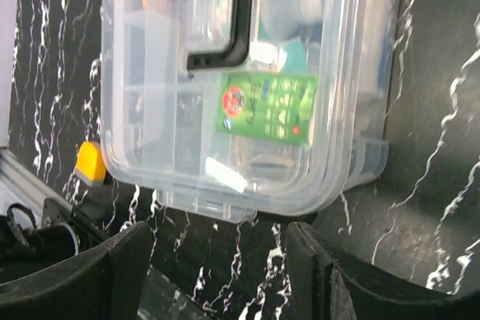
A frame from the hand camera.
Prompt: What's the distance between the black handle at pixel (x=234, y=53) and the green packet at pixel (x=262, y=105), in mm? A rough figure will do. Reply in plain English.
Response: Around 30 mm.

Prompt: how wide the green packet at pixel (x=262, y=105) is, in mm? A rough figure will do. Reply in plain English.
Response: About 32 mm, judging by the image.

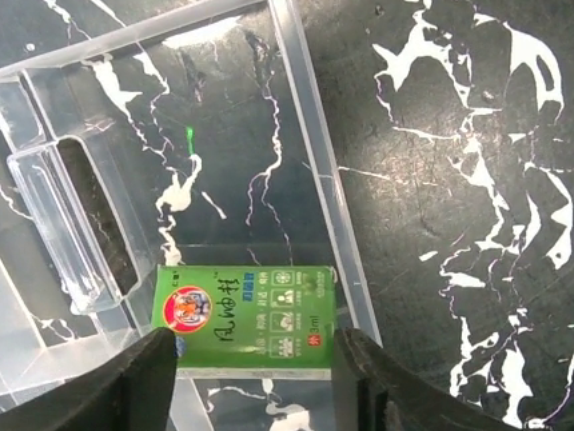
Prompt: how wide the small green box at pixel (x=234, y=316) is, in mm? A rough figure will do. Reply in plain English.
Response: About 31 mm, judging by the image.

